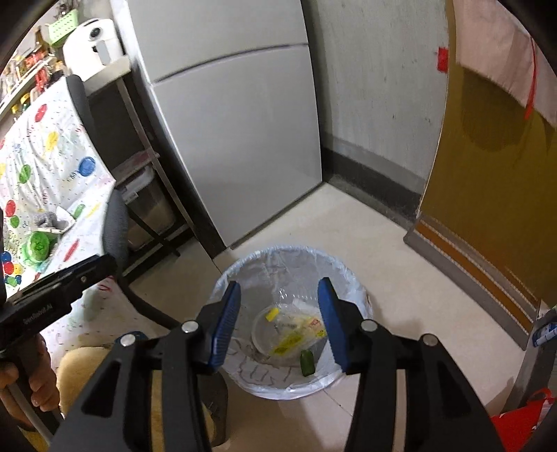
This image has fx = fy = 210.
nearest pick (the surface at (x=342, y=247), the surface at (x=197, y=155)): surface at (x=197, y=155)
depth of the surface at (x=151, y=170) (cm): 60.6
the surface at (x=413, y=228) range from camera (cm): 67.9
